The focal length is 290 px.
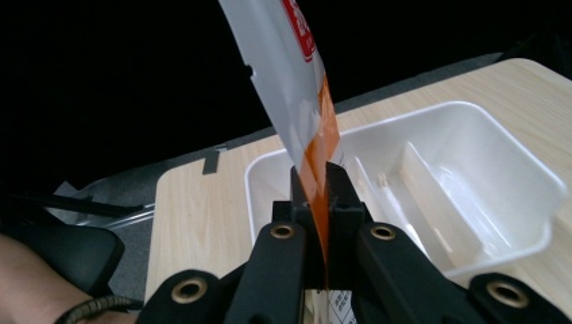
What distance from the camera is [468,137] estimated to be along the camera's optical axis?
30.4 cm

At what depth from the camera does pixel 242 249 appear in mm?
337

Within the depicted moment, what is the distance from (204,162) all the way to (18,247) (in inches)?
9.09

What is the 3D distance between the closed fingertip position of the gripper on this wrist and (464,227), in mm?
196

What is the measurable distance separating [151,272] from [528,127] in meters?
0.492

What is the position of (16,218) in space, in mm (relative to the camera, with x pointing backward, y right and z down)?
(-1083, -998, 209)

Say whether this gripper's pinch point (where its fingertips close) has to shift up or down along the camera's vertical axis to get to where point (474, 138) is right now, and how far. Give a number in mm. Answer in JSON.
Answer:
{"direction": "up", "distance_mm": 30}

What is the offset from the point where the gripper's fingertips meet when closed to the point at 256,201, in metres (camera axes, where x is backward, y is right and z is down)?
(-0.169, -0.036, 0.032)

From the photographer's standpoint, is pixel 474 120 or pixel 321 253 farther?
pixel 474 120

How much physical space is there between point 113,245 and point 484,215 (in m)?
0.408

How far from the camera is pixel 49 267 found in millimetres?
307

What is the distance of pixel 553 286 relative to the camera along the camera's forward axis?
24.7 cm

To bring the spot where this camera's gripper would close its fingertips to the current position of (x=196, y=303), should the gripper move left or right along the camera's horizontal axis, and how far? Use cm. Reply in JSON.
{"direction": "left", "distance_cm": 2.5}

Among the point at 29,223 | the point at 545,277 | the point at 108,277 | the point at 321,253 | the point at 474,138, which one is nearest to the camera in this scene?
the point at 321,253

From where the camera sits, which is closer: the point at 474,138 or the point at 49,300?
the point at 49,300

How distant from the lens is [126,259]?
1.130m

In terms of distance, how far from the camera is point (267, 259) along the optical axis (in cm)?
6.1

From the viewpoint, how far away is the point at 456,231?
25.7 centimetres

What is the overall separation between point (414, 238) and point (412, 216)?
26 mm

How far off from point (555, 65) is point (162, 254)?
1400 mm

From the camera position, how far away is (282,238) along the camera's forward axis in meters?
0.069

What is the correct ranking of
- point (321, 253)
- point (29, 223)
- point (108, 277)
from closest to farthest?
point (321, 253)
point (108, 277)
point (29, 223)

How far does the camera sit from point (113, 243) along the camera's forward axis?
0.340m

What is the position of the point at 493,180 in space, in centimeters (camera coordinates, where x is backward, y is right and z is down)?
(-28.6, 20.4, 1.8)

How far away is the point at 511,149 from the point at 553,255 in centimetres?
10.5

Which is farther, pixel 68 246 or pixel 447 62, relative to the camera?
pixel 447 62

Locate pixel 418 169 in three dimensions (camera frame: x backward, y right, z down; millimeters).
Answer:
(-298, 136, 8)
